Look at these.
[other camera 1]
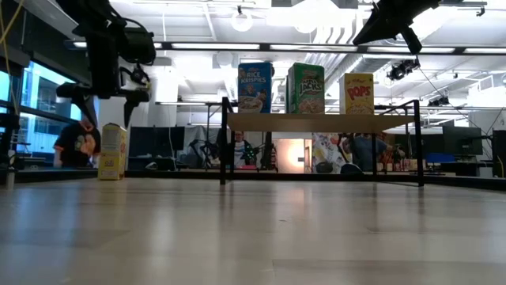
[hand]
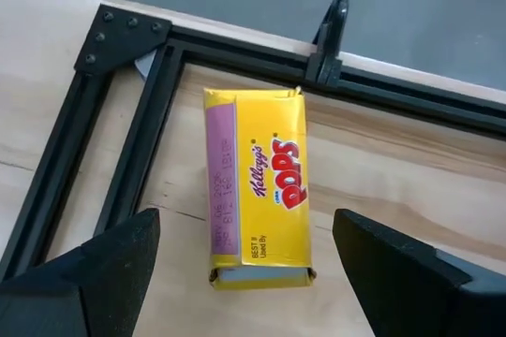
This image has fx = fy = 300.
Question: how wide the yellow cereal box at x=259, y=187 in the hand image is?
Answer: approximately 3.6 centimetres

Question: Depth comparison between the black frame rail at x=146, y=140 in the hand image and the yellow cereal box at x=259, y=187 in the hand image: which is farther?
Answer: the black frame rail

